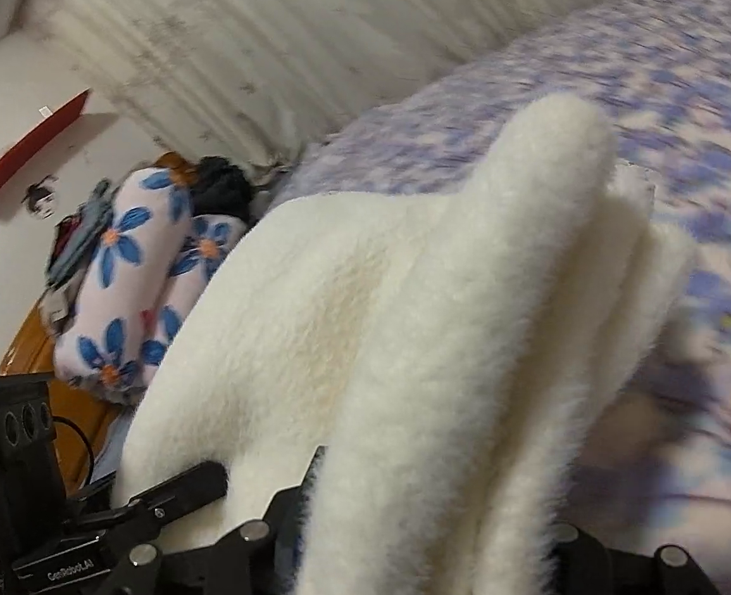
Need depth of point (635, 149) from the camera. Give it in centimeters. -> around 29.8 cm
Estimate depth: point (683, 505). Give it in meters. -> around 0.119 m
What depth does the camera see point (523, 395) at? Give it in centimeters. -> around 8.3 cm
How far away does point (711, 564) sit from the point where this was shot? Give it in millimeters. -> around 88 mm
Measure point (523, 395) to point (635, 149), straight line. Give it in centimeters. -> around 35.8 cm
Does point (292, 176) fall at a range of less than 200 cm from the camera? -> yes
